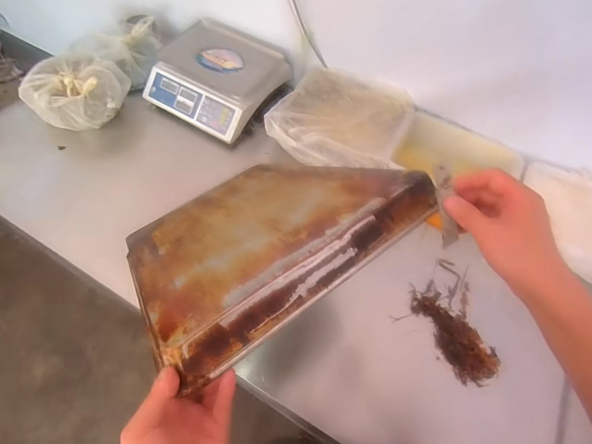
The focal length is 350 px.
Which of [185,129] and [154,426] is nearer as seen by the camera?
[154,426]

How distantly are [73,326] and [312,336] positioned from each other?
111.4 cm

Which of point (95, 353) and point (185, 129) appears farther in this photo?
point (95, 353)

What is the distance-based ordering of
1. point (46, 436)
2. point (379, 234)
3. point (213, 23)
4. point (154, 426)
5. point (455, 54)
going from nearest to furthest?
point (154, 426), point (379, 234), point (455, 54), point (213, 23), point (46, 436)

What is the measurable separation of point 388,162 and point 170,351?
0.709 metres

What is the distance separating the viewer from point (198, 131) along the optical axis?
1.058m

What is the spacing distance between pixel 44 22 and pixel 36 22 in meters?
0.060

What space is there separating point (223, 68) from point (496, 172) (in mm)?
876

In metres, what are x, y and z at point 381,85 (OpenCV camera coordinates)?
(0.252, -0.404, 1.025)

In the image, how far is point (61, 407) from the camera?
1421mm

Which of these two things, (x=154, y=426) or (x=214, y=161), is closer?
(x=154, y=426)

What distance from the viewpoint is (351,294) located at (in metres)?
1.054

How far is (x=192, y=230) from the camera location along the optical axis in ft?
2.027

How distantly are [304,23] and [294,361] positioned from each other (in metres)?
1.047

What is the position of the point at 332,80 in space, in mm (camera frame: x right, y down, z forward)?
(107, -420, 1031)

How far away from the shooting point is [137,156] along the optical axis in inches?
43.43

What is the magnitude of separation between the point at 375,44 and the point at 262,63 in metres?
0.330

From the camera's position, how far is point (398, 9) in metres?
0.894

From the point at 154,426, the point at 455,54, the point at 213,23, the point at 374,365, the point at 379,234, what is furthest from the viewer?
the point at 213,23

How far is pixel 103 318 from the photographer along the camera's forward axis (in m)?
1.599

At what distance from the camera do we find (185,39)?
3.734 ft

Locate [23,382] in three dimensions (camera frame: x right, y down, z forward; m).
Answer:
(-1.101, 0.649, 1.403)

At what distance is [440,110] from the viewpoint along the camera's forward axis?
3.257 ft
